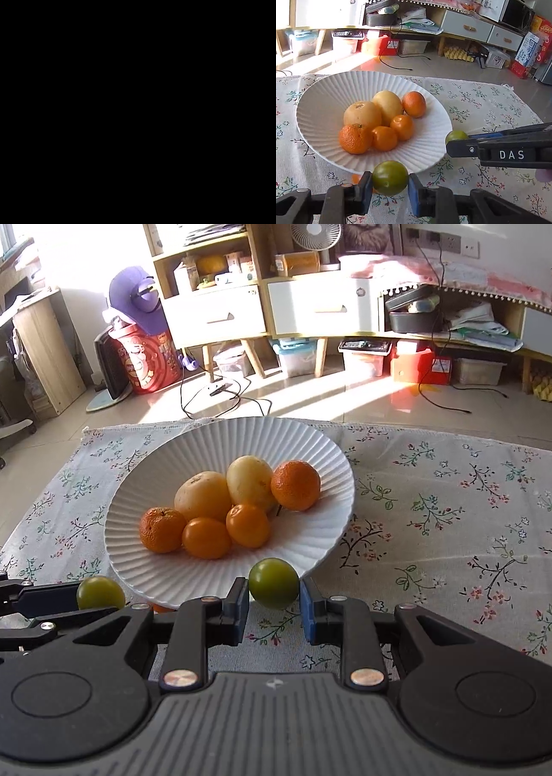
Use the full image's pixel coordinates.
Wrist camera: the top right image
**If I'm looking through this camera, how far away is the green citrus seen at [390, 178], in meters?**
0.14 m.

**does the white ribbed plate seen at [319, 107] exceed 0.1 m in distance from the camera**
Yes.

**Camera-to-spot at pixel [510, 6] range, in meters?**
The depth is 1.33 m.

